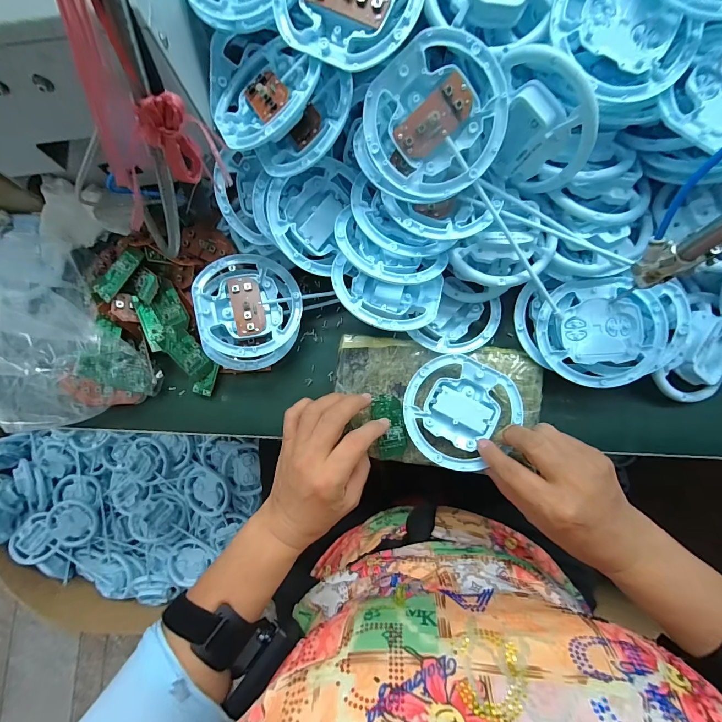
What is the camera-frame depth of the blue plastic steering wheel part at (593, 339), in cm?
33.4
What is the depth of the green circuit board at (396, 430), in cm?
34.6
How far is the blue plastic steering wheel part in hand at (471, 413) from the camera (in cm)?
33.5
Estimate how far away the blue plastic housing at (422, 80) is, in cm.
27.2
